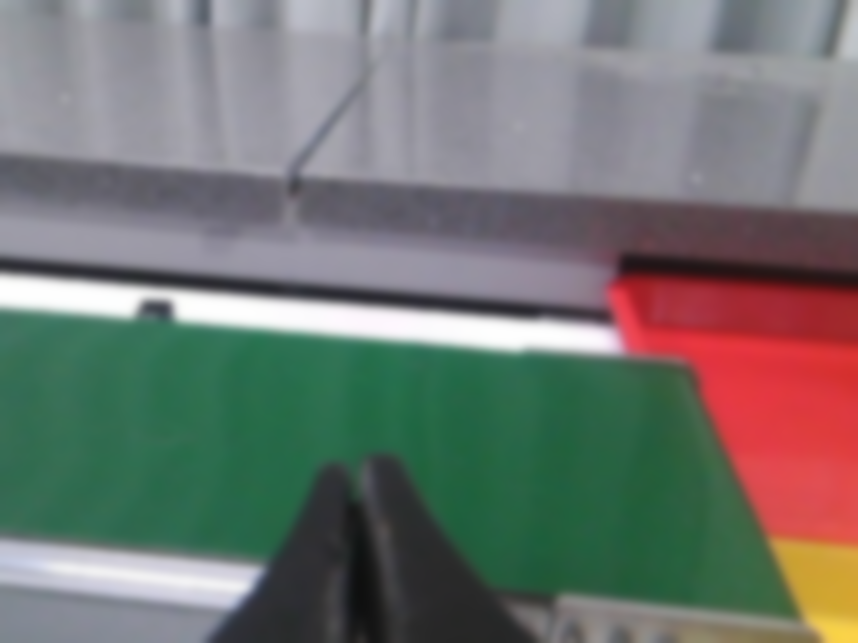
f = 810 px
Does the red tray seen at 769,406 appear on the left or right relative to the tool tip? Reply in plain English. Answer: To grasp the red tray seen at 769,406, the jaws have to slide right.
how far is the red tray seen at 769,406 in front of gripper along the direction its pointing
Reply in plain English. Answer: Counting only the direction the gripper points, the red tray seen at 769,406 is ahead of the jaw tips by 12.5 in.
